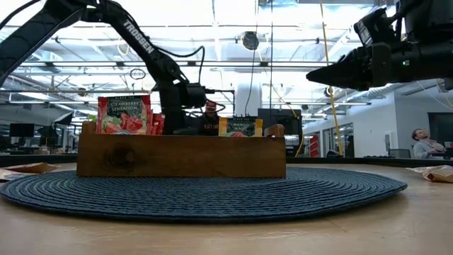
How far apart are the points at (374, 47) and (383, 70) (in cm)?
3.0
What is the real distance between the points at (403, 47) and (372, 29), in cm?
4.9
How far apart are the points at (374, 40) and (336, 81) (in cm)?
8.1
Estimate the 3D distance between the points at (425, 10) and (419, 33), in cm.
3.1
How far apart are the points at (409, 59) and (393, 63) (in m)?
0.019
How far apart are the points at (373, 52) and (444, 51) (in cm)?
12.4
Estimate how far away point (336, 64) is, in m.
0.359
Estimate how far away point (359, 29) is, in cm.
38.3
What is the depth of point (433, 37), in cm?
35.2
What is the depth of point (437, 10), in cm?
32.8
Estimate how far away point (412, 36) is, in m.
0.364
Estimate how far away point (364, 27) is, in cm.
36.0
